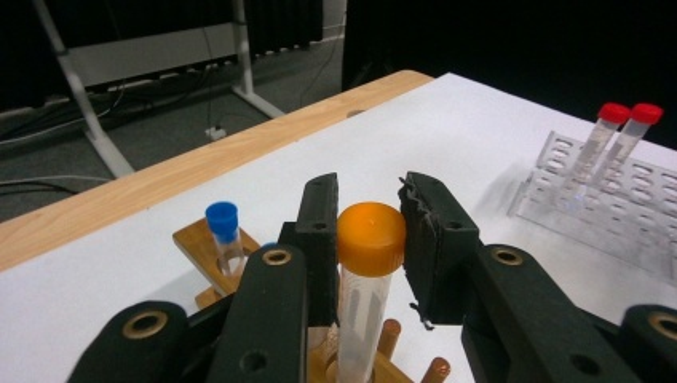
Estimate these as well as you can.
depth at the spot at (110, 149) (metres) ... 1.44
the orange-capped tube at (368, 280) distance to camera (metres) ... 0.09
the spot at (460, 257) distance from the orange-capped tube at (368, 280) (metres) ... 0.03
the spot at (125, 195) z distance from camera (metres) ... 0.40
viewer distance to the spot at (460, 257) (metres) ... 0.08
